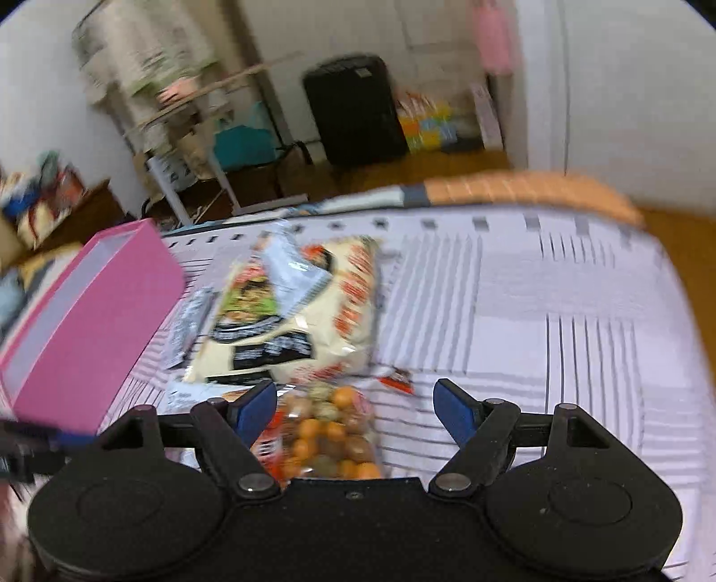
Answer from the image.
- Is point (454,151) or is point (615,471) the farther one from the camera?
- point (454,151)
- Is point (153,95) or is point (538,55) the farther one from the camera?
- point (153,95)
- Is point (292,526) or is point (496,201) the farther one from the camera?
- point (496,201)
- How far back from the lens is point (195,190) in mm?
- about 1725 mm
